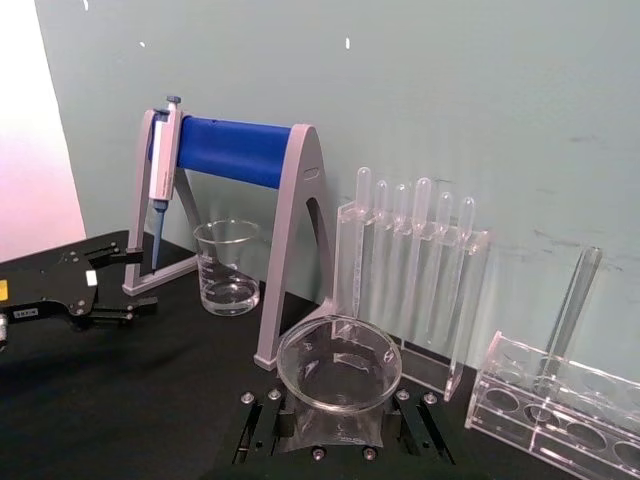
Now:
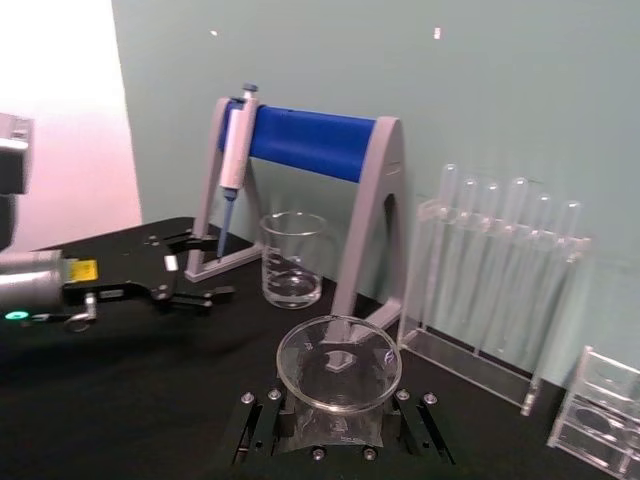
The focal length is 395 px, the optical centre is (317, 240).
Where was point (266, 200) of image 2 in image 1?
[204, 210]
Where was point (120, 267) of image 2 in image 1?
[34, 285]
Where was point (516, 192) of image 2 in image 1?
[421, 191]
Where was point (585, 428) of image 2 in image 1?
[495, 408]
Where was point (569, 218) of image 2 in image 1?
[468, 213]
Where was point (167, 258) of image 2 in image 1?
[88, 273]
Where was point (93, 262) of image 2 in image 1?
[4, 282]
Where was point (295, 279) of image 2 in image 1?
[234, 286]
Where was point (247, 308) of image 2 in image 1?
[184, 318]
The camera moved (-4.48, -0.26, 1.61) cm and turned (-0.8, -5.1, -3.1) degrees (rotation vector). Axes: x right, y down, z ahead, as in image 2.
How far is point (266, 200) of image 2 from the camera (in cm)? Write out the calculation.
Same point in image 1: (204, 210)
Lens distortion: small
With the camera's turn undone = (204, 210) rotated by (0.8, 5.1, 3.1) degrees = (243, 200)
Disparity in x = 243 - 266 = -23 px
Pixels from centre = 243 - 317 = -74 px
Depth = (focal length * move right - pixels from centre * move ahead) / disparity = (395 * (-4.48) - (-74) * 1.61) / (-23) = (-1769.6 - (-119.14)) / (-23) = -1650.46 / (-23) = 71.8 cm
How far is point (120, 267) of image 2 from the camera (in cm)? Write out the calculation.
Same point in image 1: (34, 285)
Lens distortion: small
With the camera's turn undone = (34, 285) rotated by (0.8, 5.1, 3.1) degrees = (83, 263)
Disparity in x = 83 - 120 = -37 px
Pixels from centre = 83 - 317 = -234 px
Depth = (focal length * move right - pixels from centre * move ahead) / disparity = (395 * (-4.48) - (-234) * 1.61) / (-37) = (-1769.6 - (-376.74)) / (-37) = -1392.86 / (-37) = 37.6 cm
